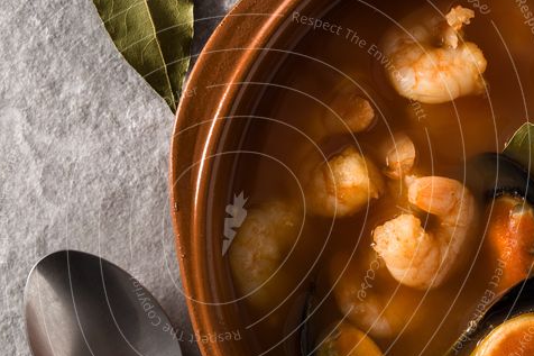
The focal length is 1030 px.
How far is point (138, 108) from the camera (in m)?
0.330
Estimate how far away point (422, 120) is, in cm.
30.4
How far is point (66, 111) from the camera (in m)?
0.331
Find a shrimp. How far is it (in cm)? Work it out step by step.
Position in the image: (422, 243)
Opposite edges: (398, 281), (459, 182)
Size in pixels = √((459 − 398)² + (281 − 182)²) = 116 px
Physical size ≈ 3.4 cm
Depth = focal length × physical size / size in pixels = 1030 × 3.4 / 116 = 30.2 cm
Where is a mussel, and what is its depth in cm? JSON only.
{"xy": [528, 309], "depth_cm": 30.6}
